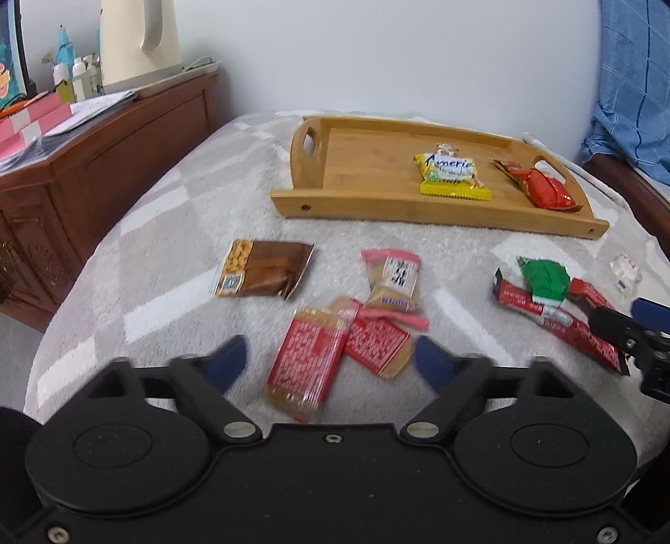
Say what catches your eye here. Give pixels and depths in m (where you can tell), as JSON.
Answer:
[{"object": "green packet", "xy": [544, 278], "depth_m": 0.203}, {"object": "pink-topped packet", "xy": [391, 278], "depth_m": 0.205}, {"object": "blue cloth", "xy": [636, 83]}, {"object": "wooden cabinet", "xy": [84, 167], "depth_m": 0.280}, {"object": "yellow snack bag", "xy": [449, 175], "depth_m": 0.298}, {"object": "brown packet", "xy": [263, 274], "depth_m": 0.218}]

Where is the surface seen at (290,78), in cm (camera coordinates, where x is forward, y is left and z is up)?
(63.5, 9.7, 43.1)

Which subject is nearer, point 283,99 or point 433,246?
point 433,246

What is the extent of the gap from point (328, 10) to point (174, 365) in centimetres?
72.6

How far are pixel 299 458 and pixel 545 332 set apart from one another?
228 millimetres

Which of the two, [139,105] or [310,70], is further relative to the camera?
[310,70]

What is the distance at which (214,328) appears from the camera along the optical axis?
0.669 feet

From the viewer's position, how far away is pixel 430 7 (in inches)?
18.95

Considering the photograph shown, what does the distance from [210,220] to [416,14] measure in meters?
0.62

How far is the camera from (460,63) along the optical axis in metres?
0.56

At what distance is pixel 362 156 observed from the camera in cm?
37.4

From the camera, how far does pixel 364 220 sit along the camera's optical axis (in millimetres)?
282

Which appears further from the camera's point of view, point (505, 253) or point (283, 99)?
point (283, 99)

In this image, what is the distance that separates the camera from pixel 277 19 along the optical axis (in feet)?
1.76

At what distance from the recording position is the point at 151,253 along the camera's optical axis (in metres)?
0.27

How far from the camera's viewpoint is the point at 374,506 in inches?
1.59

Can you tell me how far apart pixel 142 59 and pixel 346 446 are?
587 mm

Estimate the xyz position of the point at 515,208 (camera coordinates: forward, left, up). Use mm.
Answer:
(261, -176, 53)
